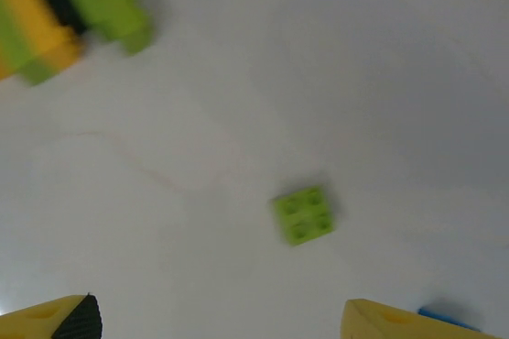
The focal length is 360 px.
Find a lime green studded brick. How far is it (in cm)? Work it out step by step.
Pixel: (304, 213)
Edges: (280, 224), (329, 206)
Apparent span = sqrt((329 - 280)^2 + (224 - 206)^2) = 52 px
True span: about 3.3 cm
Distance from the camera = focal length * true span / apparent span = 360 * 3.3 / 52 = 22.8 cm
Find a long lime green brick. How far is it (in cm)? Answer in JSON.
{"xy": [111, 10], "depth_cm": 21.8}
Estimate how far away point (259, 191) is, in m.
0.245
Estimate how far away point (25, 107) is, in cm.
24.4
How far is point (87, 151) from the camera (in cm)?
24.4
